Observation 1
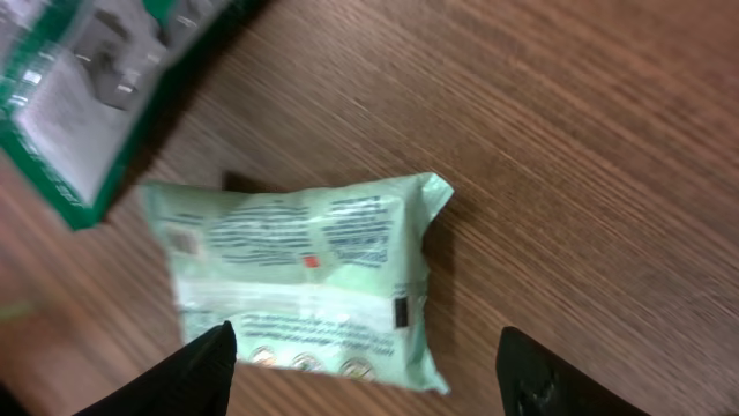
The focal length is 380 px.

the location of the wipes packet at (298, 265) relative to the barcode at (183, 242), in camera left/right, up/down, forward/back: 4.7 centimetres to the right, 0.7 centimetres down and 1.2 centimetres back
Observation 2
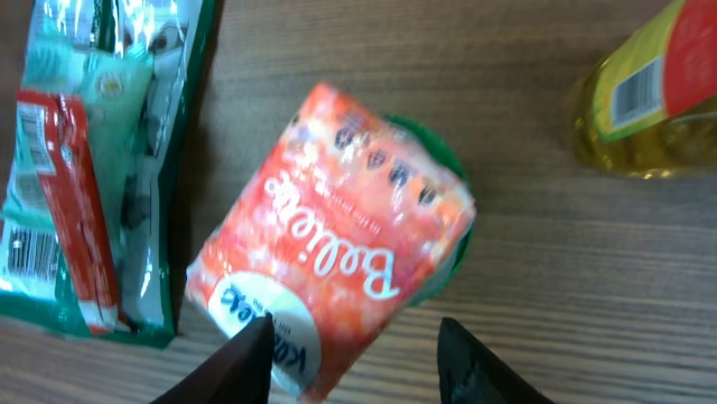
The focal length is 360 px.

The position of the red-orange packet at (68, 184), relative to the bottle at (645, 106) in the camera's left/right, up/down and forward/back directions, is 23.6 centimetres to the left, 2.1 centimetres down and 6.9 centimetres forward.
